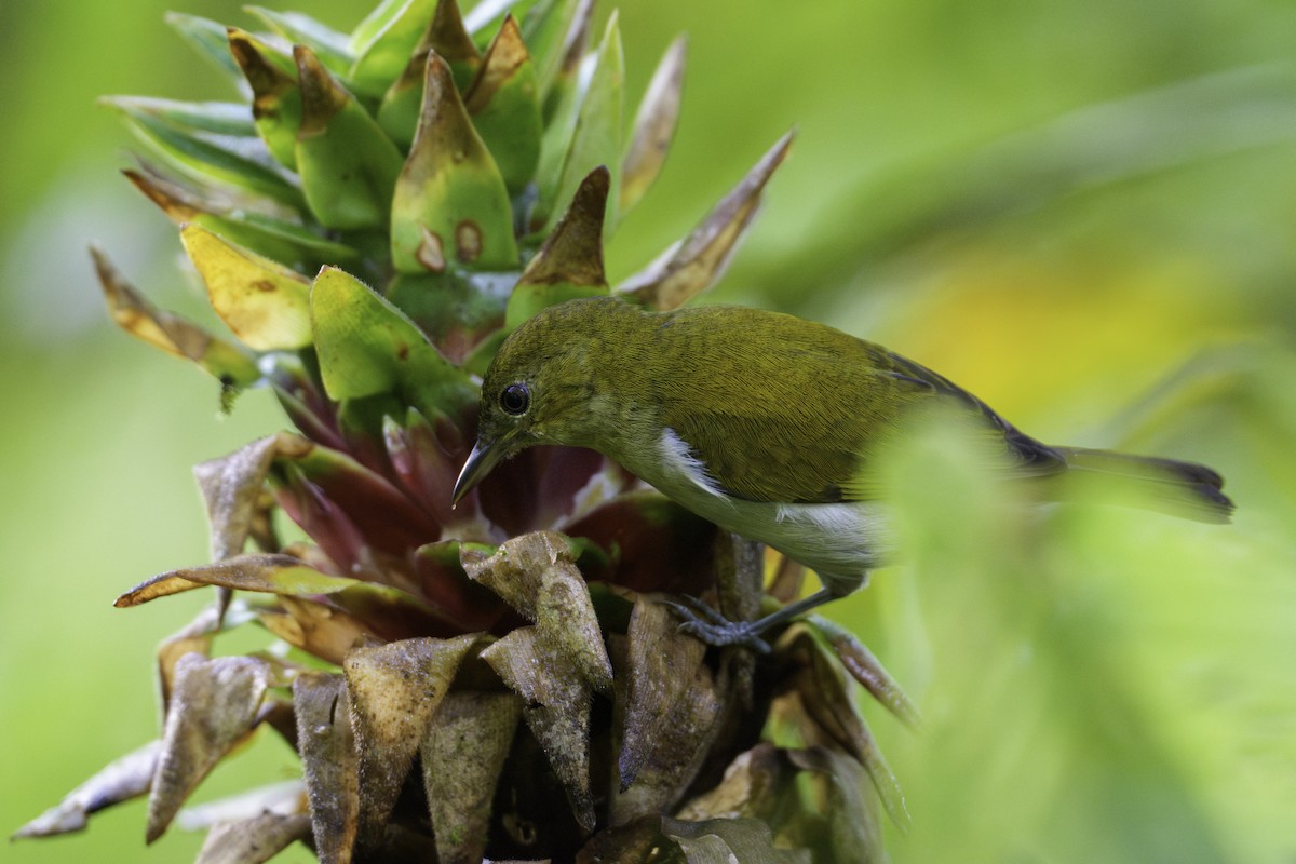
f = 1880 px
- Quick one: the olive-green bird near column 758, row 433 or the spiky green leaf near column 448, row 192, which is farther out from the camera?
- The olive-green bird sits farther back.
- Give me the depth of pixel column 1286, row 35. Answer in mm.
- Depth: 358 mm.
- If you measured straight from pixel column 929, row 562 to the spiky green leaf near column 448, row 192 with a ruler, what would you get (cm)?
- My estimate is 10.2 cm.
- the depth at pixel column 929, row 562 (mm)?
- The depth is 148 mm.
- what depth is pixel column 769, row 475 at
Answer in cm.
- Approximately 27.9 cm.
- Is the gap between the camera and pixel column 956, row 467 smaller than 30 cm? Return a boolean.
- True
